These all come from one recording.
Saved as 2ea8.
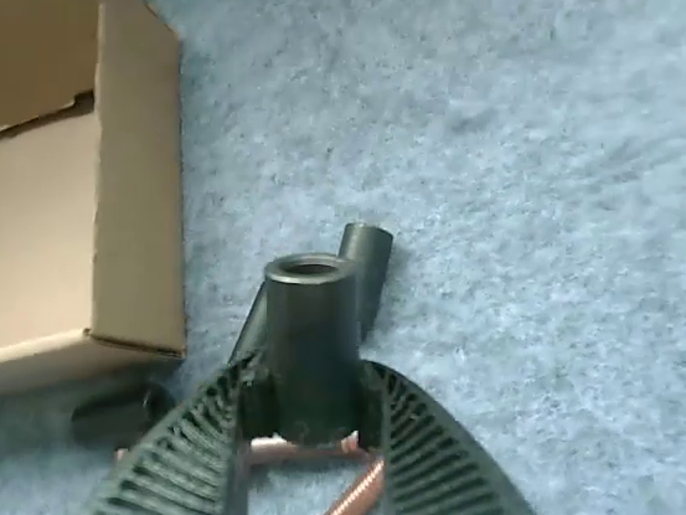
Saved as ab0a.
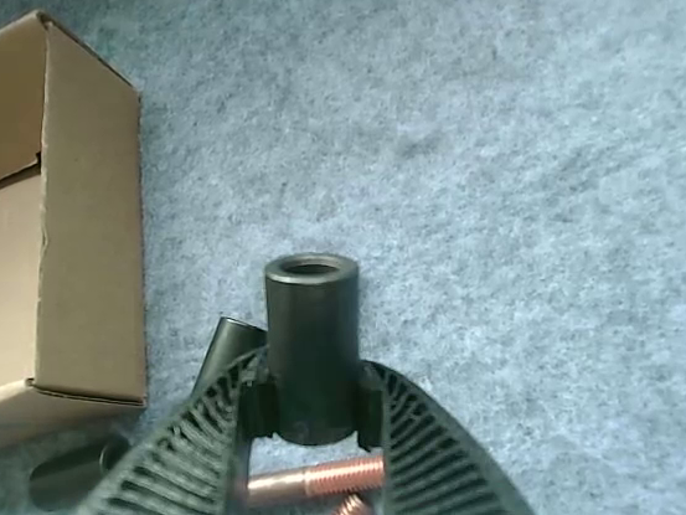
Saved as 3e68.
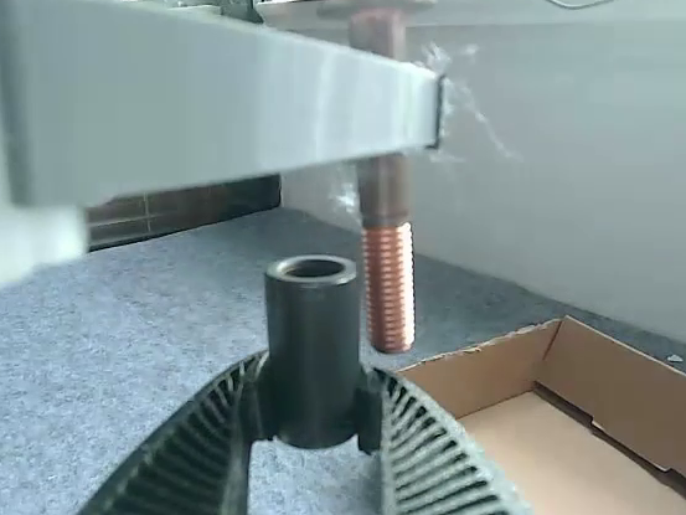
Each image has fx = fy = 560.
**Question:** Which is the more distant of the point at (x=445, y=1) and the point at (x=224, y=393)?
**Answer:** The point at (x=445, y=1).

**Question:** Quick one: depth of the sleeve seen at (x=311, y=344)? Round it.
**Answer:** 11 cm.

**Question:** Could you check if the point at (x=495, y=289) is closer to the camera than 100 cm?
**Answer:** Yes.

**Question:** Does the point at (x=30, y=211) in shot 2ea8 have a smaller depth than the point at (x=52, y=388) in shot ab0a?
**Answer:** No.

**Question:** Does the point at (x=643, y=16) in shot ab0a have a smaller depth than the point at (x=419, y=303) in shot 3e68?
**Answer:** Yes.

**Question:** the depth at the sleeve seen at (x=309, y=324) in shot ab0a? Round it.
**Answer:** 11 cm.

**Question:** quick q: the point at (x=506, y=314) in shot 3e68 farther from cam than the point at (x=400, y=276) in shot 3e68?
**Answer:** Yes.

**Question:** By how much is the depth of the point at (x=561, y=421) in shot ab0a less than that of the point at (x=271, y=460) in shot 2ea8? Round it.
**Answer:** 4 cm.

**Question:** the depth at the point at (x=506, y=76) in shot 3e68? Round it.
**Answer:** 51 cm.

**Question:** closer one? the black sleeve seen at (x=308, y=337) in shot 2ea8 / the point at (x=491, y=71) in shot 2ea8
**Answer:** The black sleeve seen at (x=308, y=337) in shot 2ea8.

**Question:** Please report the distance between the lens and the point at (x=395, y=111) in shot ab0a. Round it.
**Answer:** 21 cm.

